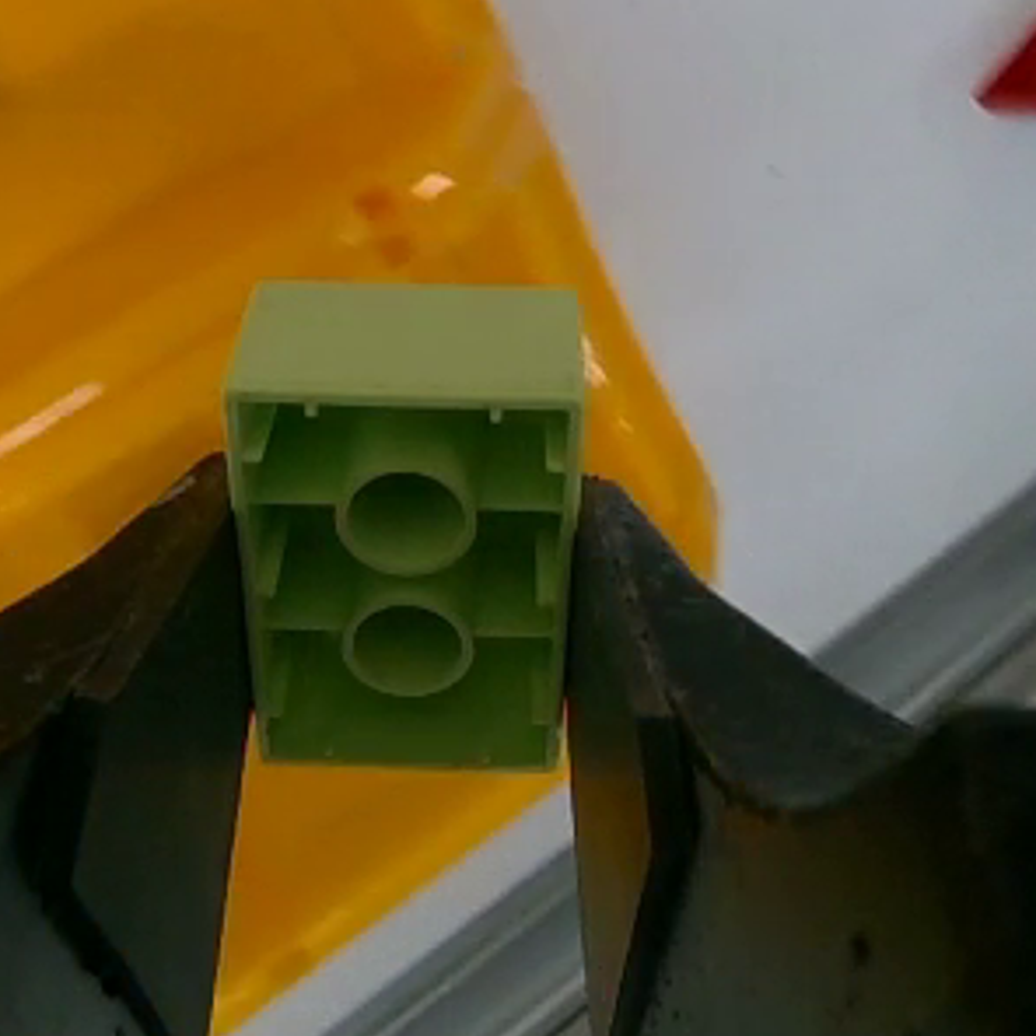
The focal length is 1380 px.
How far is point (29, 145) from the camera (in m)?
0.292
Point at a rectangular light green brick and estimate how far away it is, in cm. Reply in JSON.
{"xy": [400, 418], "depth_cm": 12.9}
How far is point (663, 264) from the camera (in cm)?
36.4
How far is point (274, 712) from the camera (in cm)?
13.9
